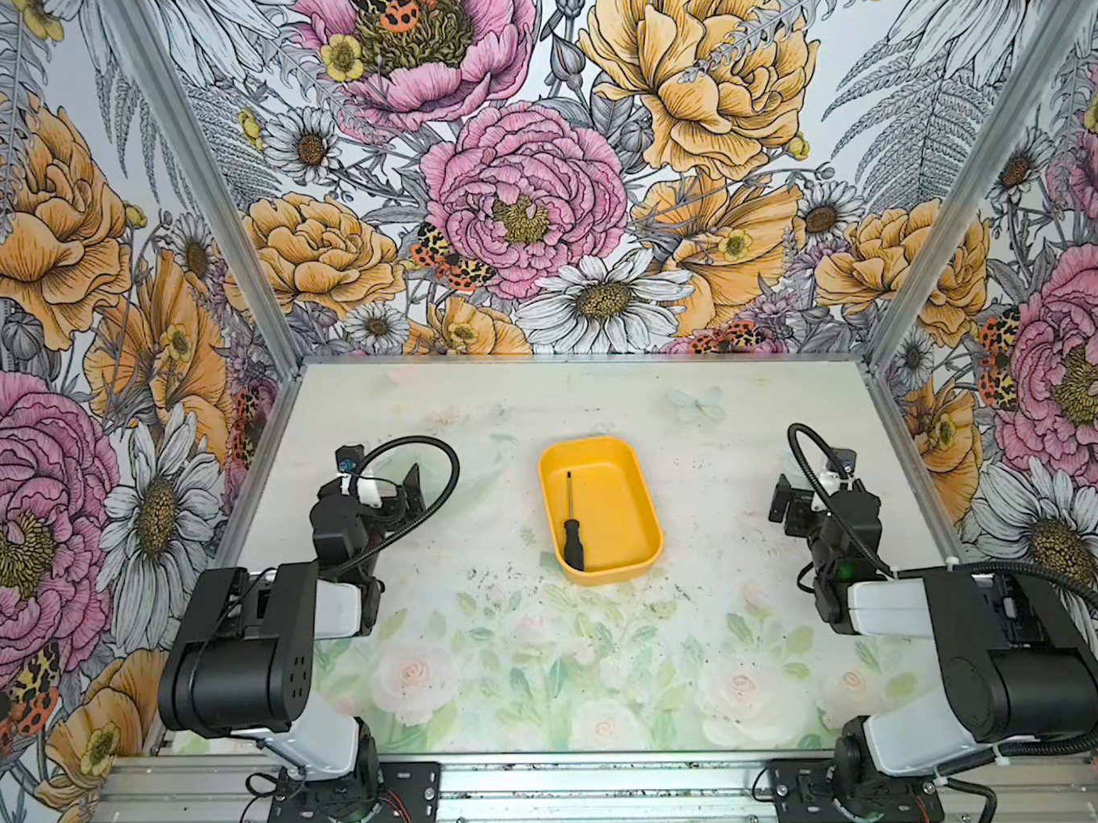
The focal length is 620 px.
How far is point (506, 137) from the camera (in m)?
0.939
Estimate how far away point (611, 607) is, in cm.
91.5
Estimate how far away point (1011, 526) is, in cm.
92.0
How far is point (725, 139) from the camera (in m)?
0.944
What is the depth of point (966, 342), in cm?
101.9
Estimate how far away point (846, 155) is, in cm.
96.0
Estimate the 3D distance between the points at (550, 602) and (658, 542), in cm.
18.4
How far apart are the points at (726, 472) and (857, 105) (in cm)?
60.7
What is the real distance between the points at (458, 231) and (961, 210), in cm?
82.8
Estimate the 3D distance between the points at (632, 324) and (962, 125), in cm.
60.5
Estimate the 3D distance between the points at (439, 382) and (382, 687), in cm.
57.8
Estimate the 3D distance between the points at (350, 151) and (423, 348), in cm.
41.9
